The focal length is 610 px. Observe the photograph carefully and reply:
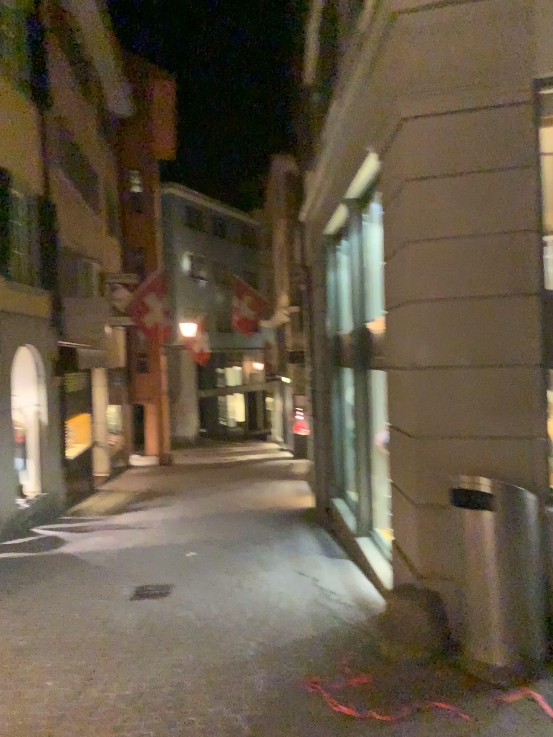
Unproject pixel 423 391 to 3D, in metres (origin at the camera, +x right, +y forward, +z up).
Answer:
(1.03, 4.27, -0.22)

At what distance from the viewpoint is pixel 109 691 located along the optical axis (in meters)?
3.83

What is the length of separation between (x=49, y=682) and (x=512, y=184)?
4.44 metres

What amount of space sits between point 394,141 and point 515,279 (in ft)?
4.17

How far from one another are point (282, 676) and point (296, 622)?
949 mm

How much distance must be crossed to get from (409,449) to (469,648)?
4.32ft

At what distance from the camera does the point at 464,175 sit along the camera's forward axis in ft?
13.4

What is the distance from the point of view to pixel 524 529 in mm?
3650

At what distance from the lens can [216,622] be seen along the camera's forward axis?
495cm

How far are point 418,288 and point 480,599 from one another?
2.02m

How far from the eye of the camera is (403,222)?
424 cm

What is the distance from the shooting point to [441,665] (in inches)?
151

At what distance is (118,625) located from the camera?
16.4 feet

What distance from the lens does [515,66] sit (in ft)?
12.9

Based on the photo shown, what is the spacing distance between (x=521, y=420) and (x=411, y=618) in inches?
58.4

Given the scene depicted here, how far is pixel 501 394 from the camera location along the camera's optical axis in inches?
159

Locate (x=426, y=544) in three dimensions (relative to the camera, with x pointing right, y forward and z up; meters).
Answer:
(1.05, 4.27, -1.28)

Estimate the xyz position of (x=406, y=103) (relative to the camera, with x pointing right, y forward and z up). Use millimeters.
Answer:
(901, 4215, 1769)
